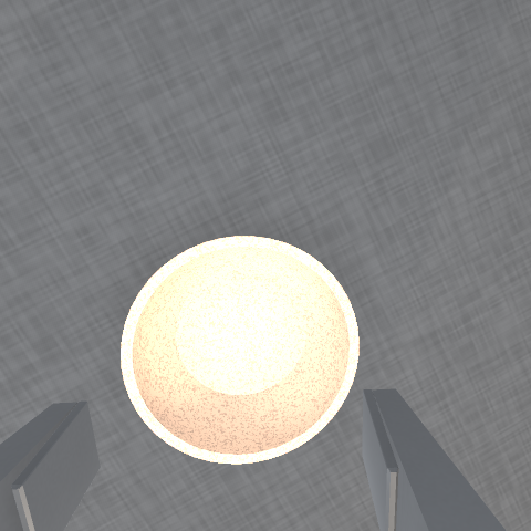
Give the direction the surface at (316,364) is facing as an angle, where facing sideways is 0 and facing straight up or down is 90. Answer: 35°
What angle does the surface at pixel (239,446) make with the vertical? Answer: 7°
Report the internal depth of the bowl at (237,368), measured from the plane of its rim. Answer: 3.3 centimetres
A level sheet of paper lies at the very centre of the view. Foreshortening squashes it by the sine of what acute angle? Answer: 81°
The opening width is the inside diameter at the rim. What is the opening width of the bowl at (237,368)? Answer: 10.3 centimetres
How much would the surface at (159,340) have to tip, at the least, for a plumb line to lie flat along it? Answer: 37°
